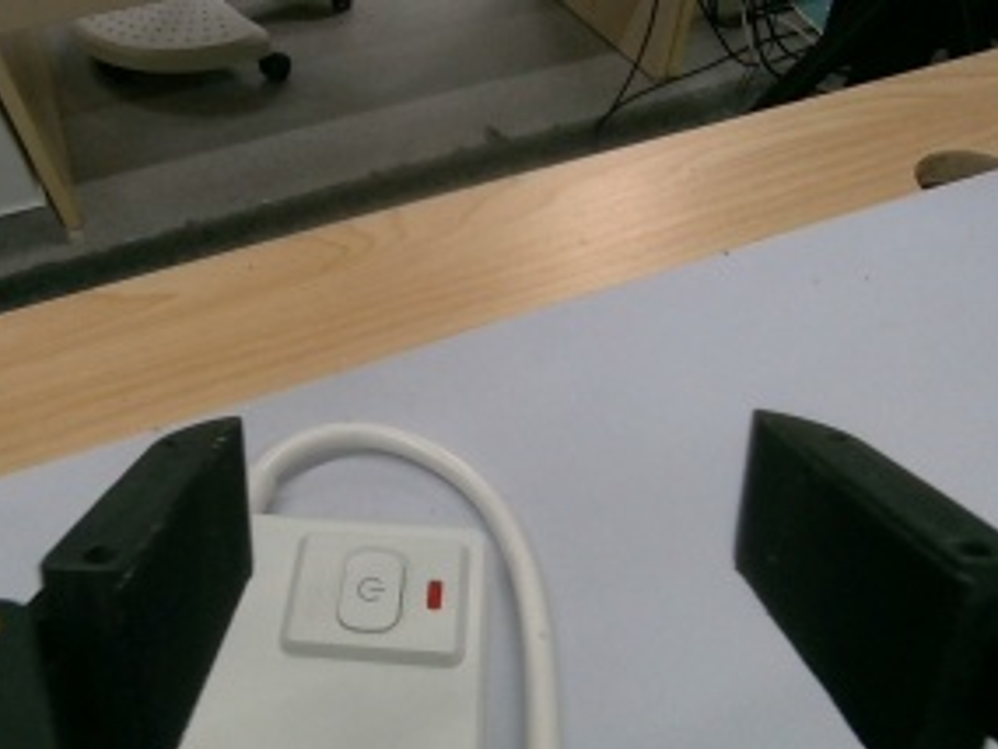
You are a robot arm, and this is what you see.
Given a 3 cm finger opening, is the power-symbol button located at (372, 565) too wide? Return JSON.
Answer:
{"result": false}
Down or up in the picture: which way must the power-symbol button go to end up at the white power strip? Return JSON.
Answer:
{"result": "down"}
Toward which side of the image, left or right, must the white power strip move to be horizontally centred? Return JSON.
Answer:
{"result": "right"}
